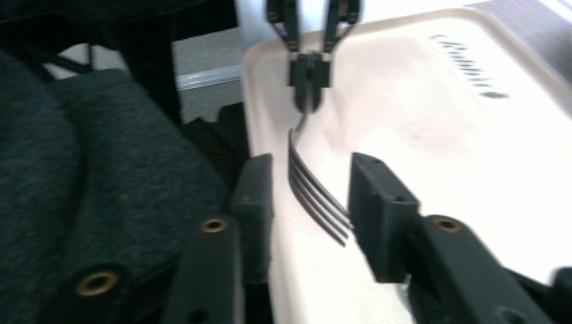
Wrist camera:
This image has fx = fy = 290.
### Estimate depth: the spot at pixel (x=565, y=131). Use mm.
229 mm

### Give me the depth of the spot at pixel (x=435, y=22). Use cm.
32.3 cm

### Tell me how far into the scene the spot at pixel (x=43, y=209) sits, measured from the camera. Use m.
0.187 m

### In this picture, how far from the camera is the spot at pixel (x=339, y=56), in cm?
30.6 cm

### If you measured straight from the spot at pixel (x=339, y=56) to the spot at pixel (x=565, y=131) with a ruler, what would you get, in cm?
20.1 cm

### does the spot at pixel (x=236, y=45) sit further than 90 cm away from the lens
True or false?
True

